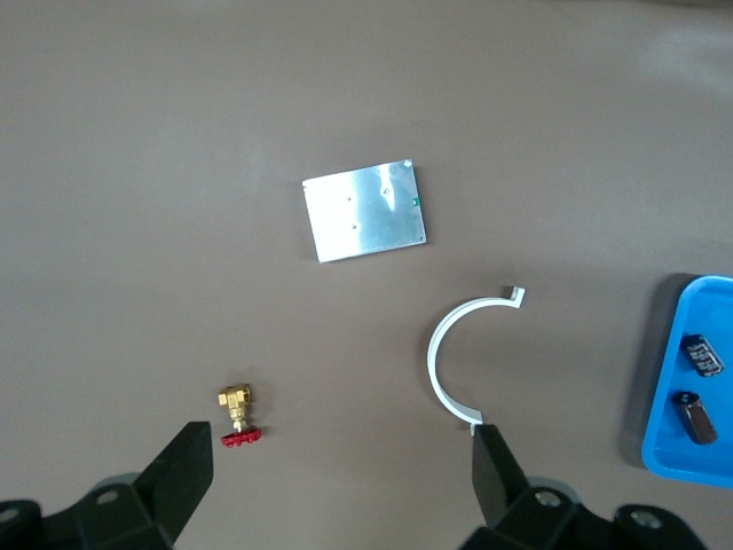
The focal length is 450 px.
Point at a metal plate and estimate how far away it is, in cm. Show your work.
Pixel: (364, 211)
Edge pixels: (310, 222), (419, 200)
Size in the image = √((419 - 310)² + (222 - 200)²) = 111 px
Actual size ≈ 13.1 cm
Distance = focal length · actual size / size in the image = 450 · 13.1 / 111 = 53.1 cm
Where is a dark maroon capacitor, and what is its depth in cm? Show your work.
Pixel: (699, 424)
Edge pixels: (682, 392), (707, 442)
Size in the image = √((707 - 682)² + (442 - 392)²) = 56 px
Actual size ≈ 6.7 cm
Distance = focal length · actual size / size in the image = 450 · 6.7 / 56 = 53.8 cm
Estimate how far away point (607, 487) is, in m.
0.597
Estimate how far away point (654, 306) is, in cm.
56.5
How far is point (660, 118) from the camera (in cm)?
53.8
